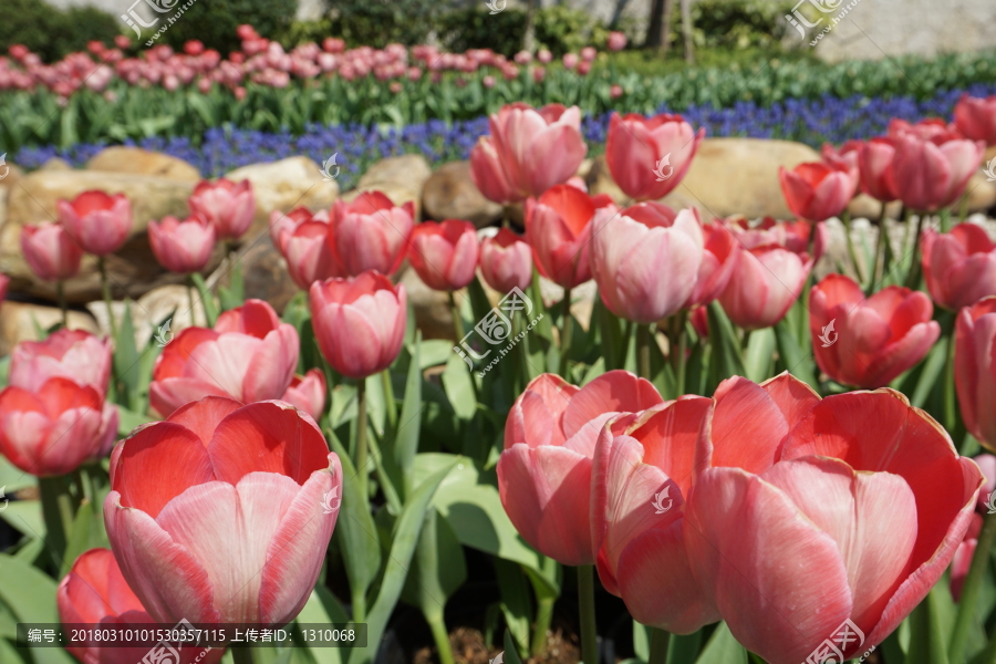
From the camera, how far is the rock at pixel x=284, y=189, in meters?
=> 2.777
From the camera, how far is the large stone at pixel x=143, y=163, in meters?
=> 3.059
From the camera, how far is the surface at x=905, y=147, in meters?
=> 1.494
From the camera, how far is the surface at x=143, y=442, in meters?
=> 0.874
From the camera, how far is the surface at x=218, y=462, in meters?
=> 0.899
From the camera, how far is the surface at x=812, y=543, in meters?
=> 0.827
